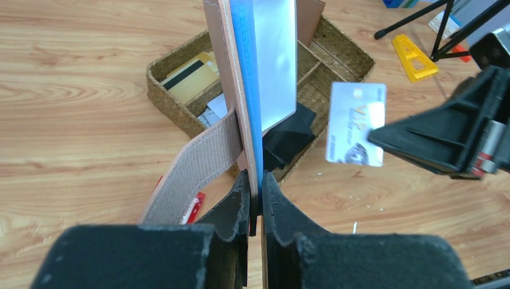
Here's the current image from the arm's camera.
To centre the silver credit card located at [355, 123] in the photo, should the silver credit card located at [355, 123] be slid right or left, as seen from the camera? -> left
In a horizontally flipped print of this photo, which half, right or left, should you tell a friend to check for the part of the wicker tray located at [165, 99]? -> right
